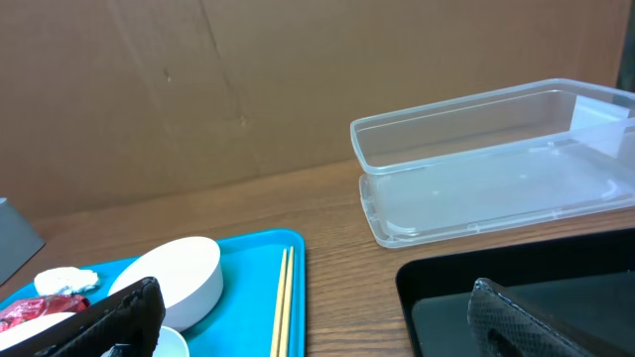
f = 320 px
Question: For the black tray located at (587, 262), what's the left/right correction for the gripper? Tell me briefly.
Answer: 0.241 meters to the right or so.

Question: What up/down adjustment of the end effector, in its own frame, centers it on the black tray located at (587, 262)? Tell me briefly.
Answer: Move the gripper 0.115 meters down.

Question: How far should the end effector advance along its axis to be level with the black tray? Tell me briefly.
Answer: Around 0.156 meters forward.

